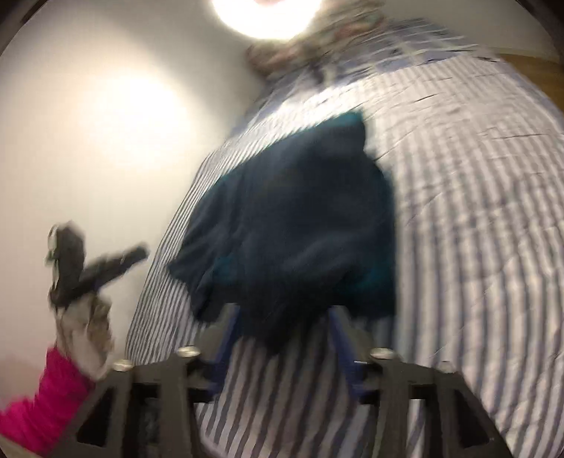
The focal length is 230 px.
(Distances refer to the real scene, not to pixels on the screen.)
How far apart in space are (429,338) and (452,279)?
52 mm

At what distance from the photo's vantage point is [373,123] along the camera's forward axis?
0.329 m

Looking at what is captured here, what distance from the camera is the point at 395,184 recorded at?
23.7cm

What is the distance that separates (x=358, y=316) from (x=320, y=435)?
4.88 inches

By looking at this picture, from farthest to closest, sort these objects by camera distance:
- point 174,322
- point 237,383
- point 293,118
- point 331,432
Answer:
point 293,118 > point 174,322 > point 237,383 > point 331,432

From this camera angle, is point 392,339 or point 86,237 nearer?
point 392,339

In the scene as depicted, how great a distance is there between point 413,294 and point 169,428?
0.631 ft

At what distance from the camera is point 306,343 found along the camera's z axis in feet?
0.667

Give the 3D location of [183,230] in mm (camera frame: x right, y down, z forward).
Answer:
(-242, 1, 524)

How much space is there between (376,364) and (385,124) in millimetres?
354

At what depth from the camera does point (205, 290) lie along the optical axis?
27.8 centimetres

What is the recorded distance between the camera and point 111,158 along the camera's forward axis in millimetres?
509

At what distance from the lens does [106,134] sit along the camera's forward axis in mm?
490

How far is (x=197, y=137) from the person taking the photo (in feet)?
2.607

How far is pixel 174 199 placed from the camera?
2.247 ft

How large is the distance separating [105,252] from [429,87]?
0.827 metres

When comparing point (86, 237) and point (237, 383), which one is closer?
point (237, 383)

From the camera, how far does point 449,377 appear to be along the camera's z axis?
4.8 cm

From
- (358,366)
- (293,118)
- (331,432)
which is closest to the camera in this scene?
(358,366)

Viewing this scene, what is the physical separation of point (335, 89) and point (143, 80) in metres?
0.676

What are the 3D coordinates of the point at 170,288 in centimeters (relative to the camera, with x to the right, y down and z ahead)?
(-23.0, 11.8, 41.9)

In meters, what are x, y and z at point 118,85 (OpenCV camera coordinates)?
(-0.547, -0.506, 0.508)

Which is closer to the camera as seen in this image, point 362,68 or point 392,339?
point 392,339
